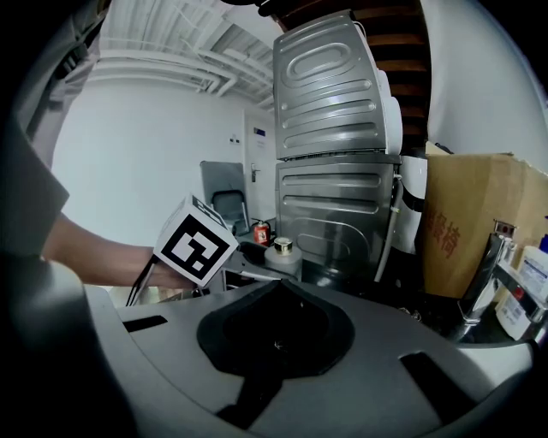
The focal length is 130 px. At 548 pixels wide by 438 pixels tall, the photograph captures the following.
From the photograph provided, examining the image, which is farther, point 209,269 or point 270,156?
point 270,156

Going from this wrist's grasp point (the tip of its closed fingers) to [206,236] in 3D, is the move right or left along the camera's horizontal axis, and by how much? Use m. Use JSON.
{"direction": "left", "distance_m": 0.062}

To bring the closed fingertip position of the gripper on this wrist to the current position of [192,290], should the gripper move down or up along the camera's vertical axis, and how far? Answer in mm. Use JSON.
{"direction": "down", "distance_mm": 41}

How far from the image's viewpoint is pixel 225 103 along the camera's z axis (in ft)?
5.00

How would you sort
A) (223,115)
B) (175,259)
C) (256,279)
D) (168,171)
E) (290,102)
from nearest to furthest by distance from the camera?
(175,259)
(256,279)
(290,102)
(168,171)
(223,115)

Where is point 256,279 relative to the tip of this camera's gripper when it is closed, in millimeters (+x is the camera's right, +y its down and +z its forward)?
(-21, 23, 45)

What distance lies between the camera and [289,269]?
0.19 m

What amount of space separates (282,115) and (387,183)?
1.733 feet

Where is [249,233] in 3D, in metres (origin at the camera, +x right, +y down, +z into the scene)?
(-0.458, 0.245, 1.994)

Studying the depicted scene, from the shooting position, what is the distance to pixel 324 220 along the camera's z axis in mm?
521

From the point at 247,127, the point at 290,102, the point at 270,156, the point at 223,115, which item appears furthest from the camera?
the point at 270,156

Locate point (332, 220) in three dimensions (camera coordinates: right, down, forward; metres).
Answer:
(0.217, 0.007, 0.499)

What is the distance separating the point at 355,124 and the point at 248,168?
6.515 ft

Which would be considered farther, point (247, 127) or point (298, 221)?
point (247, 127)

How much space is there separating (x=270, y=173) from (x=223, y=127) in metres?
1.19

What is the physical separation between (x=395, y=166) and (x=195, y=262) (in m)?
0.55

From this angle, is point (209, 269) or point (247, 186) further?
point (247, 186)

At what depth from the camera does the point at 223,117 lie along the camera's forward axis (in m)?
1.57

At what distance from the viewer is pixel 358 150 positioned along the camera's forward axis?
382mm

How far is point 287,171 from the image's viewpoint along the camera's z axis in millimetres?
579

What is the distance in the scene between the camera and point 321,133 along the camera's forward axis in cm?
43.6

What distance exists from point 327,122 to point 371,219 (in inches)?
15.57

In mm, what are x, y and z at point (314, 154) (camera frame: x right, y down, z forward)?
(144, -258, 479)

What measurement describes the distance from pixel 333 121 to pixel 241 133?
1.96 meters

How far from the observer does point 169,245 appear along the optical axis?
0.10 m

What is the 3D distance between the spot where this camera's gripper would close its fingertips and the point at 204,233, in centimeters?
7.5

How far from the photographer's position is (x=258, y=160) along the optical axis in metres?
2.23
